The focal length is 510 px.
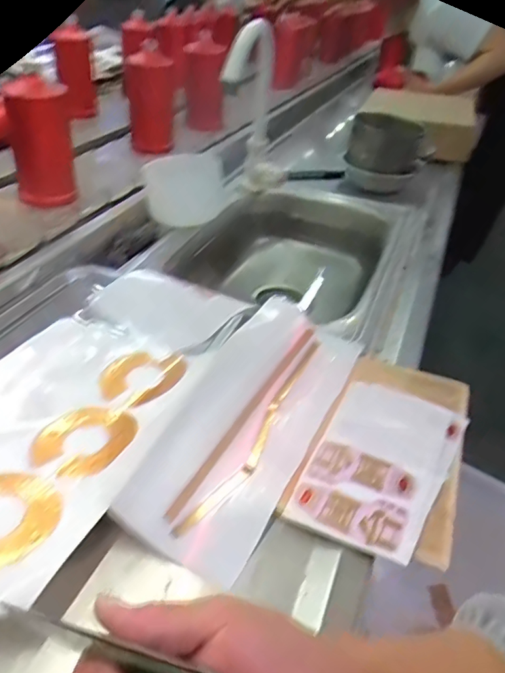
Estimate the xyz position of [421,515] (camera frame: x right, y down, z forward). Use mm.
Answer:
(133, 141, 405)

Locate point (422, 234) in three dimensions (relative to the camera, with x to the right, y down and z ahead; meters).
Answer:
(0.275, -0.164, 0.829)

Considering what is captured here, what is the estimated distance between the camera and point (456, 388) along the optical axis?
0.518 m

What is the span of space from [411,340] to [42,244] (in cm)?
49.8

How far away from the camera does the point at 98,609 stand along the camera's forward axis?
0.222 meters

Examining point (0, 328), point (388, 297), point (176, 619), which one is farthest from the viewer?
point (388, 297)

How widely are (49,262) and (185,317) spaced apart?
212 millimetres

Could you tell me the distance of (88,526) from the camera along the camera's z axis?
0.370 meters

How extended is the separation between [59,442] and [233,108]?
32.44 inches

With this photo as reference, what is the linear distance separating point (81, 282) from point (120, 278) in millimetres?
49

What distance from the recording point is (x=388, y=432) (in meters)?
0.485

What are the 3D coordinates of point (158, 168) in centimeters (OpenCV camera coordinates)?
(-14.5, -26.0, 79.5)

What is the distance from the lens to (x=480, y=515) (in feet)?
3.220

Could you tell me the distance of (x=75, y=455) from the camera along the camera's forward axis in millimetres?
437

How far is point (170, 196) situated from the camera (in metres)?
0.814

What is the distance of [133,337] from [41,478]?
8.47 inches

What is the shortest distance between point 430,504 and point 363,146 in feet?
2.400

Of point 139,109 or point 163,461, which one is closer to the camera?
point 163,461

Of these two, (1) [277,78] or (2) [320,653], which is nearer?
(2) [320,653]

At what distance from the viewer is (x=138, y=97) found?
3.337ft

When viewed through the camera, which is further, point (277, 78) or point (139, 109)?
point (277, 78)

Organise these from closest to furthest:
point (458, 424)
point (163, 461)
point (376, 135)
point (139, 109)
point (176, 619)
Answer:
point (176, 619)
point (163, 461)
point (458, 424)
point (376, 135)
point (139, 109)

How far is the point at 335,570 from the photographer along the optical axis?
375 mm
